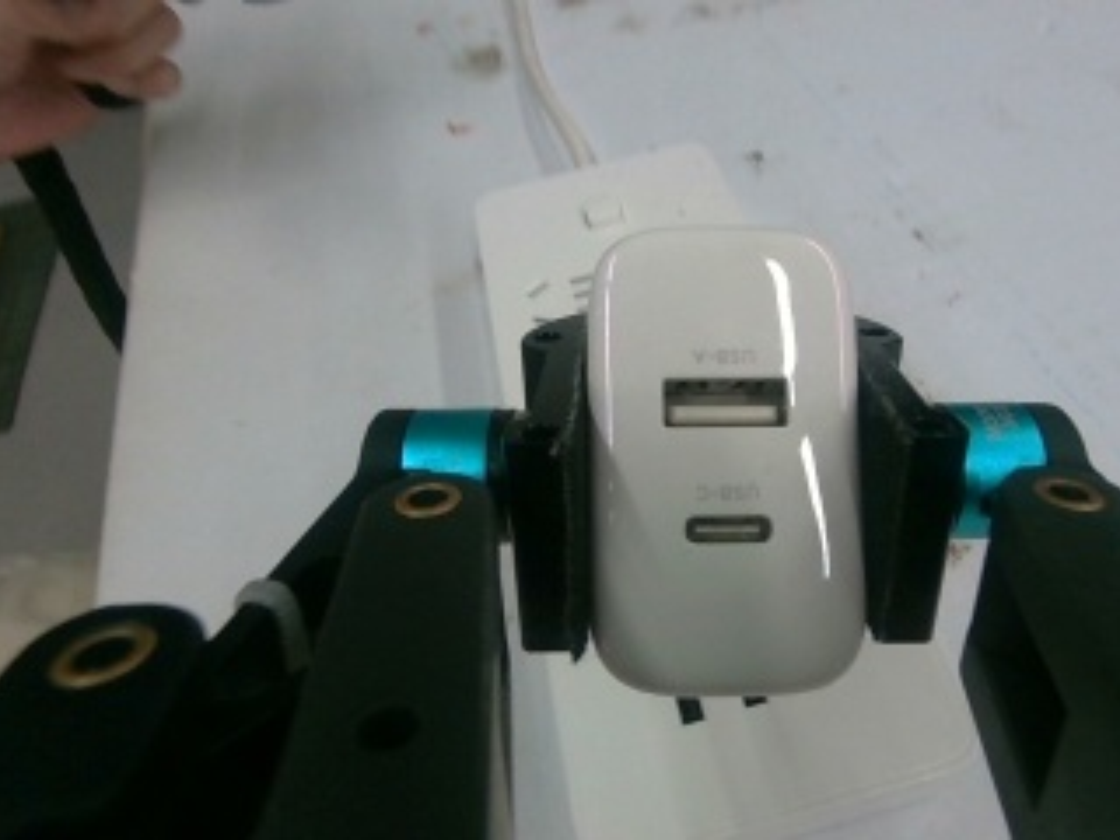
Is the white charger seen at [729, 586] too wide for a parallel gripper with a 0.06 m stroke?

no

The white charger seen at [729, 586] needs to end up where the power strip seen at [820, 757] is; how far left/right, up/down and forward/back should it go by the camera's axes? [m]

right 0.026, down 0.049 and forward 0.062

